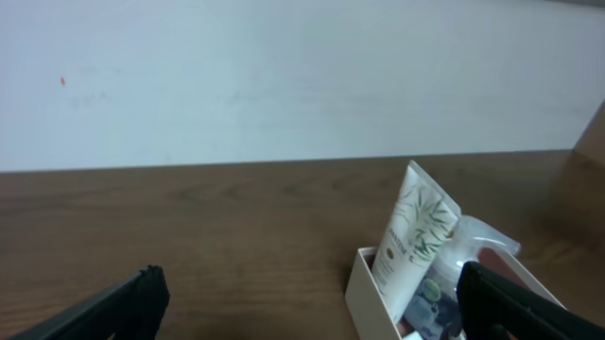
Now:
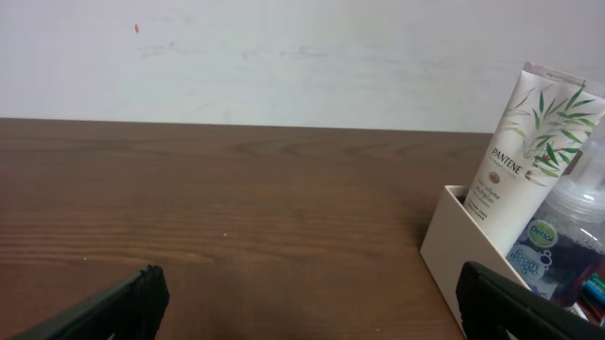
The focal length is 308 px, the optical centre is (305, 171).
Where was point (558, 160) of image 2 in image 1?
[429, 251]
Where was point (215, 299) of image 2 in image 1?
out of view
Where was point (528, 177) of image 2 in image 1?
[411, 260]
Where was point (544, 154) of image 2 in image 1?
[420, 245]
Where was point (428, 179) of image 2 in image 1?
[358, 215]
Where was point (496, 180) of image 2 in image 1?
[391, 256]
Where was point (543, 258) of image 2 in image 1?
[432, 308]
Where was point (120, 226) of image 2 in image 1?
[60, 304]
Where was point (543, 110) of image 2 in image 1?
[420, 206]
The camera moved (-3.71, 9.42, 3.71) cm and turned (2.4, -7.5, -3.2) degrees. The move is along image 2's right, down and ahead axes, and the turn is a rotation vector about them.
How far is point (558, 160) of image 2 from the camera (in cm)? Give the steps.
In image 1: (429, 251)
Lens distortion: small
With the camera's turn undone = (429, 251) rotated by (-2.4, 7.5, 3.2) degrees = (475, 279)
Disparity in y = 279 - 160 = 119 px
Pixels from centre = 279 - 171 = 108 px
Depth = (focal length * move down - pixels from centre * move ahead) / disparity = (308 * 9.42 - 108 * 3.71) / 119 = (2901.36 - 400.68) / 119 = 2500.68 / 119 = 21.0 cm
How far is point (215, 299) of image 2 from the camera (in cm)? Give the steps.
In image 1: out of view, so can't triangulate
Depth by eye ≈ 27.5 cm
